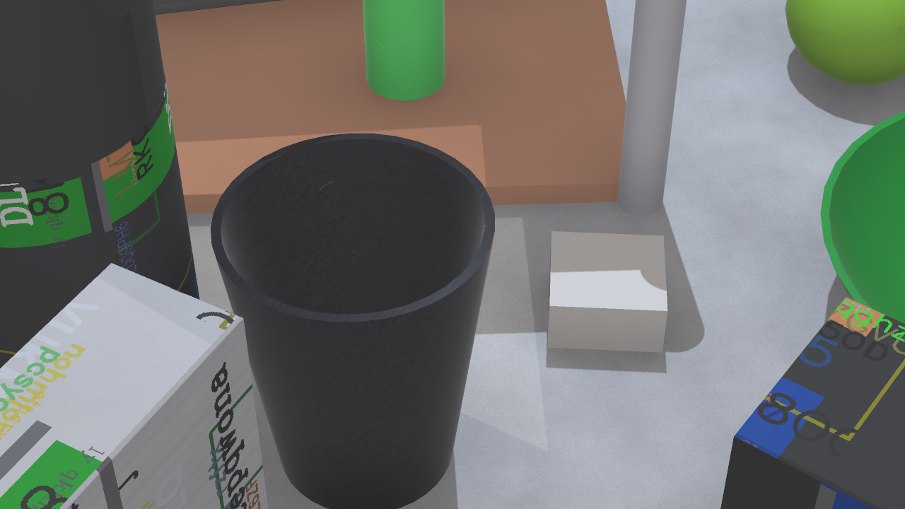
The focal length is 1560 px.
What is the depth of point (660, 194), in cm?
60.8
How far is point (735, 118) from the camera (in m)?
0.657
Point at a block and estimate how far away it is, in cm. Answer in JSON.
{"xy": [606, 292], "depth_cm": 55.0}
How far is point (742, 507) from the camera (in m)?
0.445
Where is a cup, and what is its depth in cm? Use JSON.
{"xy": [358, 254], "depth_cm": 51.1}
